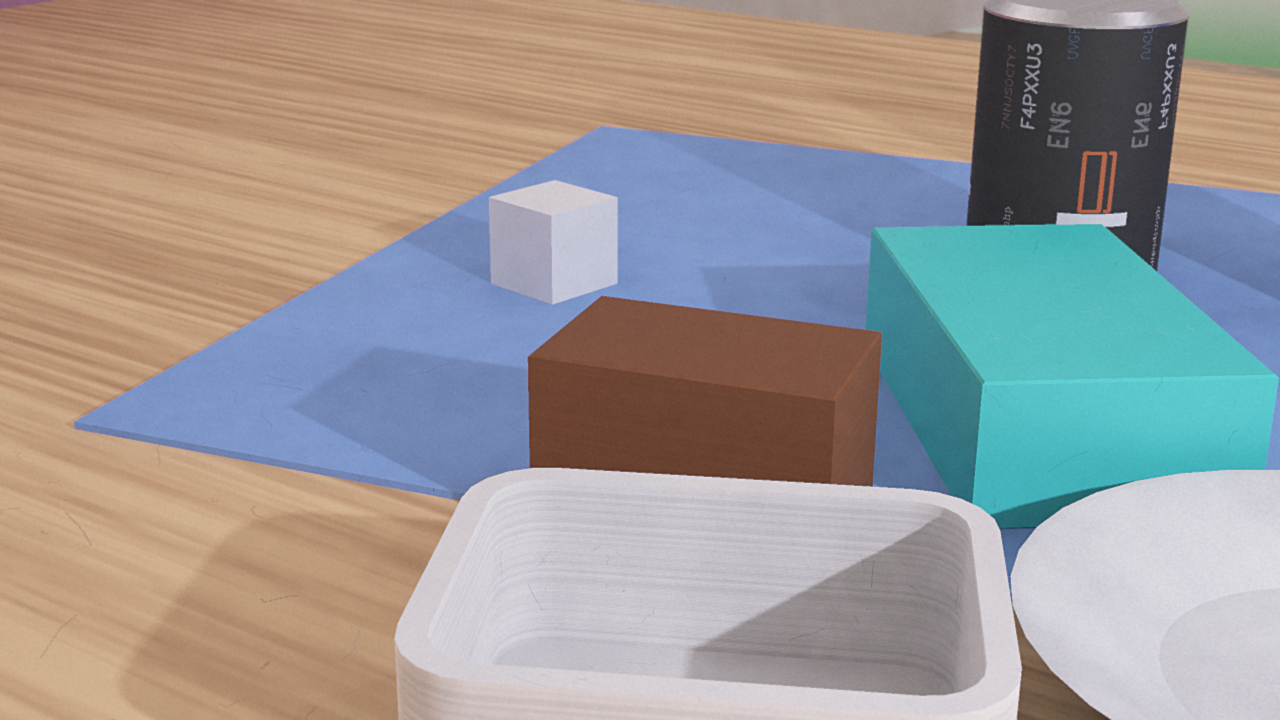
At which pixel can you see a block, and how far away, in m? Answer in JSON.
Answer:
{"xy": [553, 241], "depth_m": 0.634}

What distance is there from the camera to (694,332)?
18.32 inches

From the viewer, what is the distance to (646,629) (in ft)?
1.340

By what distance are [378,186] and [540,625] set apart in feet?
1.410

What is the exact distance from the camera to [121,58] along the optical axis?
3.538 feet

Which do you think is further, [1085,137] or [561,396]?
[1085,137]

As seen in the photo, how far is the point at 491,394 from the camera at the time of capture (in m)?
0.559

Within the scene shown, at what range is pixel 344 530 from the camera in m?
0.473

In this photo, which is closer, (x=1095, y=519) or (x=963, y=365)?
(x=1095, y=519)

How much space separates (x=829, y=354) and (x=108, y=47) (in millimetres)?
796

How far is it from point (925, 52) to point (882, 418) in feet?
2.046

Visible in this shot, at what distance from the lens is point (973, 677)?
349 mm

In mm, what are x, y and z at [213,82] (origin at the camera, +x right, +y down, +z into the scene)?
(-253, -165, 1014)

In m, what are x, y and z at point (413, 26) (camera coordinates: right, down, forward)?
(-0.158, -0.232, 1.190)

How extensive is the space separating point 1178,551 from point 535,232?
0.285 metres

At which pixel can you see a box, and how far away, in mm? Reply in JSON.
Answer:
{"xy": [1056, 366], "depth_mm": 465}

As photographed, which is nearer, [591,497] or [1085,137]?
[591,497]

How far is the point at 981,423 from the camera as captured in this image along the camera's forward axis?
0.458 m

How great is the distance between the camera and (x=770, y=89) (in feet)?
3.306
